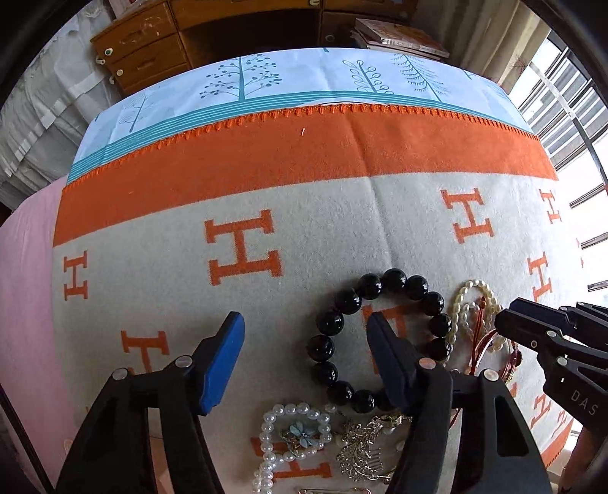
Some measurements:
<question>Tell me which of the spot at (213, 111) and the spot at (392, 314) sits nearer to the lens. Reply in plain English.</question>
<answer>The nearer to the camera, of the spot at (213, 111) and the spot at (392, 314), is the spot at (392, 314).</answer>
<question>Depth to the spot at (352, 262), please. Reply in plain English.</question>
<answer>Along the camera's viewing axis, the spot at (352, 262) is 14.0 cm out.</answer>
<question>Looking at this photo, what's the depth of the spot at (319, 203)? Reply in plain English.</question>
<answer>From the viewpoint of this photo, the spot at (319, 203) is 14.8 cm away.</answer>
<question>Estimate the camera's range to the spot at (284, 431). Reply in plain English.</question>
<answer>From the viewpoint of this photo, the spot at (284, 431) is 11.6 cm away.</answer>
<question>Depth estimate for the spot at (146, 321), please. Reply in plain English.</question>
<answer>The estimated depth of the spot at (146, 321) from the camera is 13.1 cm.</answer>
